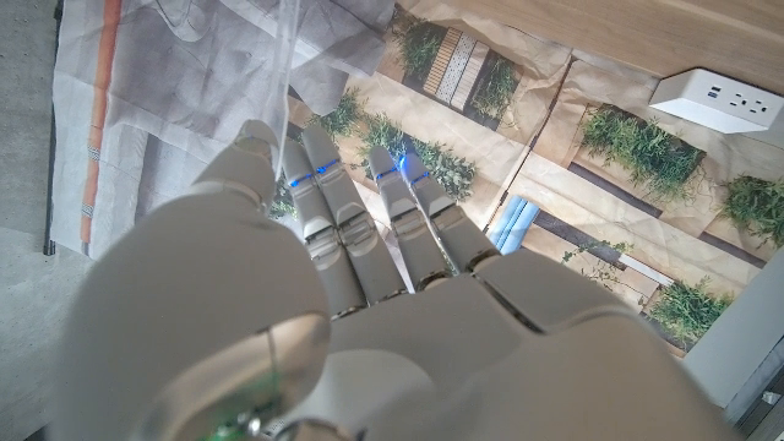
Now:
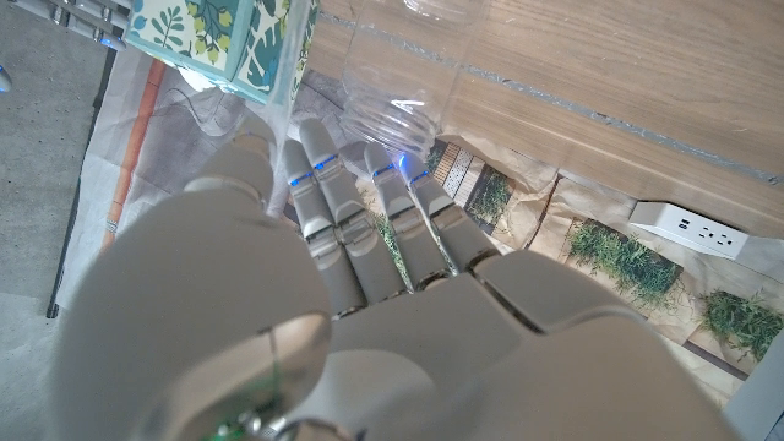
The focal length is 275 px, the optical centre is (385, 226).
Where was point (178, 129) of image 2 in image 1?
[149, 36]
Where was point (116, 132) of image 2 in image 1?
[84, 46]
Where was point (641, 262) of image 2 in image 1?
[659, 150]
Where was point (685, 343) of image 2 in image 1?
[701, 235]
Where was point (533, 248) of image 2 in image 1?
[541, 140]
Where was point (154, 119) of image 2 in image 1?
[123, 27]
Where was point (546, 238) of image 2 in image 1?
[557, 128]
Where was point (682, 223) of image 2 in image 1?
[712, 91]
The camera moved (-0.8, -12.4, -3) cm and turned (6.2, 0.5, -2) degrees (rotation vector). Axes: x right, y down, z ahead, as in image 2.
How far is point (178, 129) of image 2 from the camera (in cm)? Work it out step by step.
Same point in image 1: (149, 36)
Lens distortion: small, but non-square pixels can throw off triangulation
Depth by eye ≈ 70.2 cm
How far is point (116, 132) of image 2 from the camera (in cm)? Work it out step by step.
Same point in image 1: (84, 46)
Lens distortion: small, but non-square pixels can throw off triangulation
Depth by eye ≈ 72.6 cm
